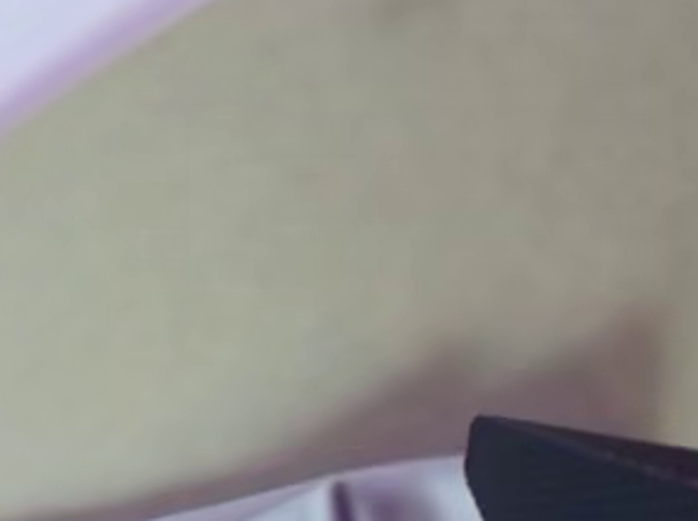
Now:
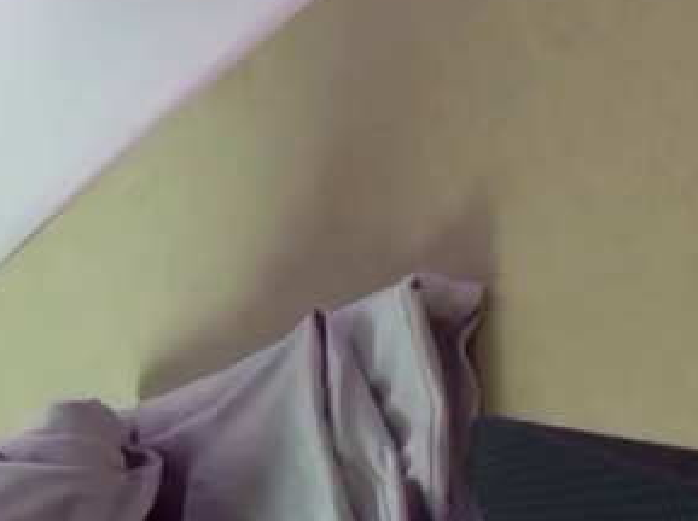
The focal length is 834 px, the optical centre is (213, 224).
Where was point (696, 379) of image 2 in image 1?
out of view
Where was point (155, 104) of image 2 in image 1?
out of view
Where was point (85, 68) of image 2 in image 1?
out of view
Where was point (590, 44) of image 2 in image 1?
[269, 292]
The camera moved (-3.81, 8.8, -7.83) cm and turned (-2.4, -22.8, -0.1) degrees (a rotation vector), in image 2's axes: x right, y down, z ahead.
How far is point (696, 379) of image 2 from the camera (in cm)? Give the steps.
Same point in image 1: out of view, so can't triangulate
Estimated depth ≈ 27.7 cm
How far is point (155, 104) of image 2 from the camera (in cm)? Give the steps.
Same point in image 1: out of view, so can't triangulate
Estimated depth ≈ 60.2 cm
